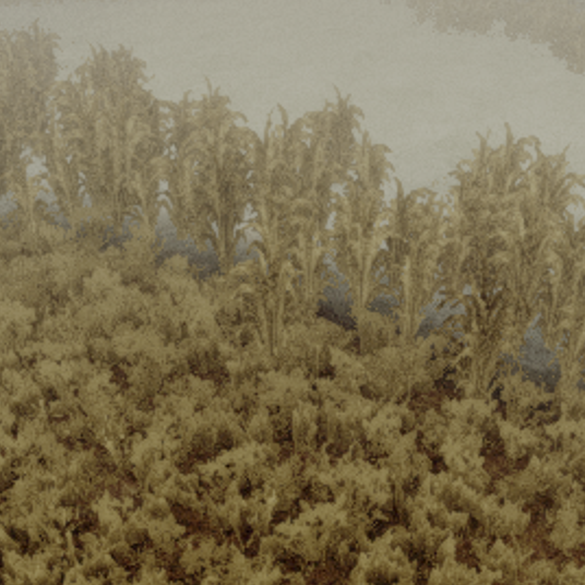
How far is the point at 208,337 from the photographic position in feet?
27.0

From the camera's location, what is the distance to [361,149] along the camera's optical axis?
12184 millimetres

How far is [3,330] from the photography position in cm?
808

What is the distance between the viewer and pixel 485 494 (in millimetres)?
6459

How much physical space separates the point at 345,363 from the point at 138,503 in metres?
2.72

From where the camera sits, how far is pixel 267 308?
7.74 m

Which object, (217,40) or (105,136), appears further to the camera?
(217,40)

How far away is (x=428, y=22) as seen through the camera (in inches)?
1261

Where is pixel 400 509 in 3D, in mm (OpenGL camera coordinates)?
(971, -1937, -6179)

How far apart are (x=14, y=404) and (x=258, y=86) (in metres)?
16.1

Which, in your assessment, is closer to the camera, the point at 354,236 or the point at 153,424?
the point at 153,424

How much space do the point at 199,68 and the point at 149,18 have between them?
34.7 ft

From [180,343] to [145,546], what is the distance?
277 centimetres

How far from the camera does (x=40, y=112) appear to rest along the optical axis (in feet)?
48.9

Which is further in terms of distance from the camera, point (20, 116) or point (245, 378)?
point (20, 116)

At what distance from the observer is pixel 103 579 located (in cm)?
548

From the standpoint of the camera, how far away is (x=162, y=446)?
21.5ft

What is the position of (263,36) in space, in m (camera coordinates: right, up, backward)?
(-1.16, 10.48, -28.72)

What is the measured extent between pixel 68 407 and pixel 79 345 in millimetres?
807

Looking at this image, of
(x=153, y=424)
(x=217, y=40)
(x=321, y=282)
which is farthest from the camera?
(x=217, y=40)

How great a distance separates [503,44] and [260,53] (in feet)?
32.1

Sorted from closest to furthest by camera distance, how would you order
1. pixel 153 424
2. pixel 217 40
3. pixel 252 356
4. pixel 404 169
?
pixel 153 424 → pixel 252 356 → pixel 404 169 → pixel 217 40

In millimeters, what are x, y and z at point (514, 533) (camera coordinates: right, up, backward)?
(1895, -2056, -5880)
